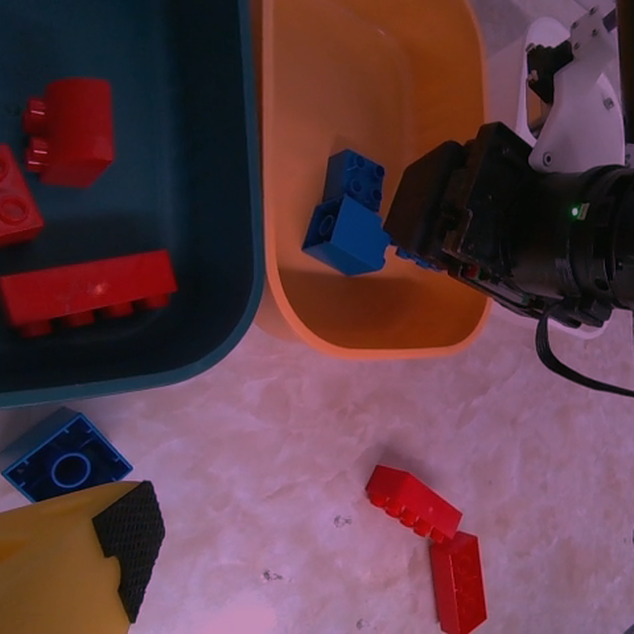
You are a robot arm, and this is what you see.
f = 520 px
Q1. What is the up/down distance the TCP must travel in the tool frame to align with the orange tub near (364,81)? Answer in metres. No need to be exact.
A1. 0.06 up

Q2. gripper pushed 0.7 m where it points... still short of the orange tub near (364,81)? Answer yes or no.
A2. no

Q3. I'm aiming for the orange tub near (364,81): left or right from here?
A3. left

